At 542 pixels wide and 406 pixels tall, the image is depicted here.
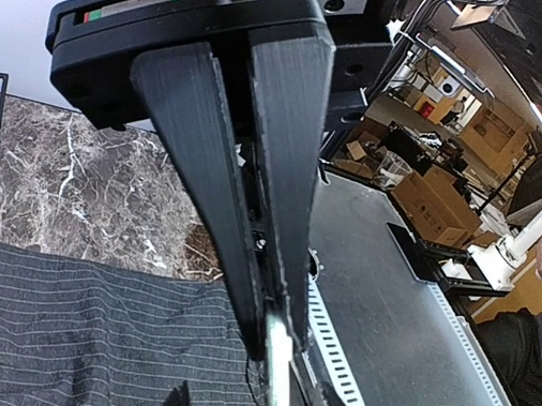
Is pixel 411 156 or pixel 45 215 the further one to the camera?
pixel 411 156

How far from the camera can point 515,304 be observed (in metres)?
1.108

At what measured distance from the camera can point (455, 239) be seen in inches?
79.73

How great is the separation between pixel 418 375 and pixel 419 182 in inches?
77.75

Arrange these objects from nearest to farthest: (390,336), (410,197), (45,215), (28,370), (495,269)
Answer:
(28,370) < (45,215) < (390,336) < (495,269) < (410,197)

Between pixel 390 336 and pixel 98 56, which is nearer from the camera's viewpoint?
pixel 98 56

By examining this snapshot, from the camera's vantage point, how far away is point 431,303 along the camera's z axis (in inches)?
25.84

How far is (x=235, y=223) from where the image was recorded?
0.270ft

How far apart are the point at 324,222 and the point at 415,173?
74.82 inches

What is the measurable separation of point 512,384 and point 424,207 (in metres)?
1.535

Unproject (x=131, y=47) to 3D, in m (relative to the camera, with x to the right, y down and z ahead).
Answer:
(-0.033, -0.037, 0.078)

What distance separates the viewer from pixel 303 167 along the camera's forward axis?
3.25 inches

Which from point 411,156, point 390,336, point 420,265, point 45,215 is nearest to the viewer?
point 45,215

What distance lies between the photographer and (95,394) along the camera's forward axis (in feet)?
0.743

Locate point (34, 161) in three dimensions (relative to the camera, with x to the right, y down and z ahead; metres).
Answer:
(-0.297, -0.054, 0.396)

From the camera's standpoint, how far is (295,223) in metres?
0.083

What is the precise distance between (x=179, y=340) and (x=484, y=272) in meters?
0.889

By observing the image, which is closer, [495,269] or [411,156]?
[495,269]

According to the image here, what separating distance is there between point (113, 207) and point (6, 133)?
19.1 centimetres

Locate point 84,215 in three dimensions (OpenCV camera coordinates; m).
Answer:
(-0.213, 0.015, 0.383)

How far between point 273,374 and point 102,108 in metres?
0.090

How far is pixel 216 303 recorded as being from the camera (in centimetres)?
37.5

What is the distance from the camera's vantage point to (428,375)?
49.0cm
